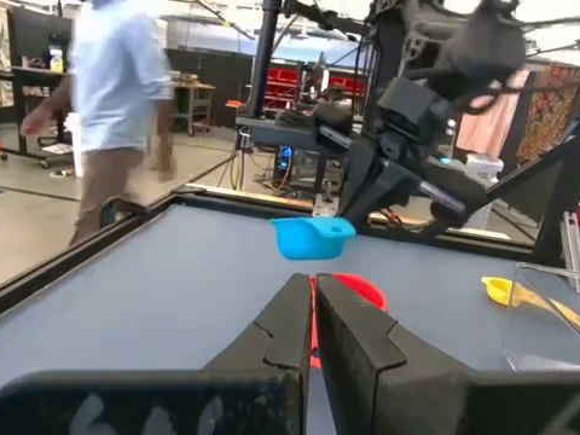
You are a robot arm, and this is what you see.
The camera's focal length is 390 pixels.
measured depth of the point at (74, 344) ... 34.9 cm.
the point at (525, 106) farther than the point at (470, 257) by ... 336.0 cm.
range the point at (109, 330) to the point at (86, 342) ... 2.4 cm.
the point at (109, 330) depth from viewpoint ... 37.5 cm.
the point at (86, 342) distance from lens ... 35.5 cm.
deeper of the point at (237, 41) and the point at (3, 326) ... The point at (237, 41).
